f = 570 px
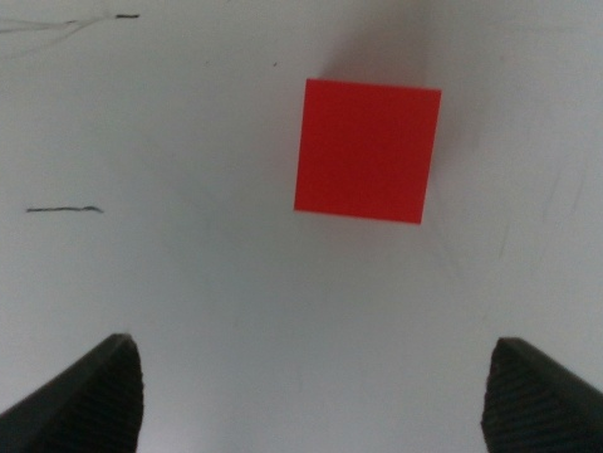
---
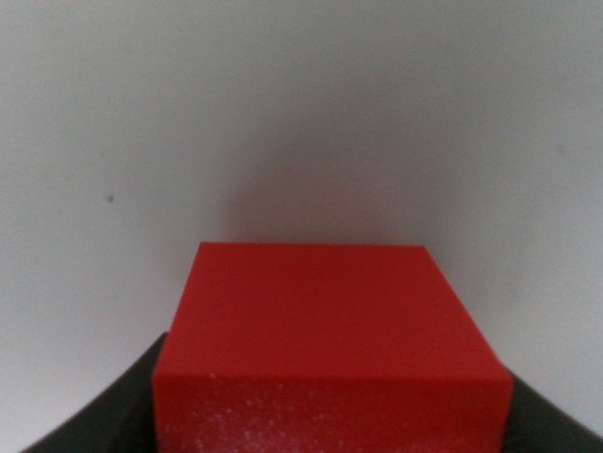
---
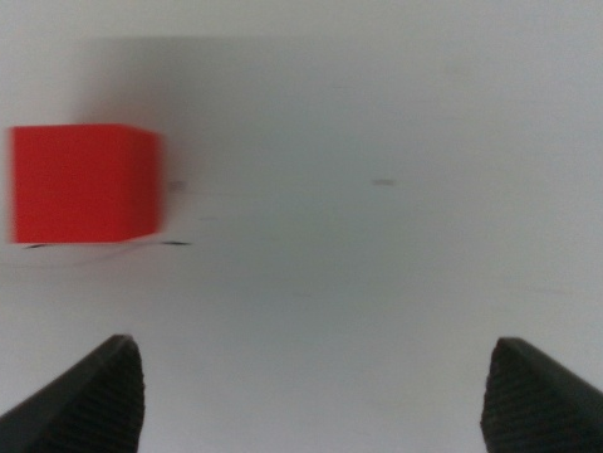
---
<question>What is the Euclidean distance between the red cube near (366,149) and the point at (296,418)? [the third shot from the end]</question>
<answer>roughly 15.4 cm</answer>
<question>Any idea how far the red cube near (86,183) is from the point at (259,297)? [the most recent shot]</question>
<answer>roughly 10.8 cm</answer>
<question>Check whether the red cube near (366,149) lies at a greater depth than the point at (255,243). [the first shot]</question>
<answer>no</answer>
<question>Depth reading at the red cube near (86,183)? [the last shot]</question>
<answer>roughly 23.1 cm</answer>
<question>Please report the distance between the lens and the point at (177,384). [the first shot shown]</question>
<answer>roughly 29.3 cm</answer>
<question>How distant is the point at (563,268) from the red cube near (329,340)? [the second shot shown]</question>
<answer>roughly 8.1 cm</answer>
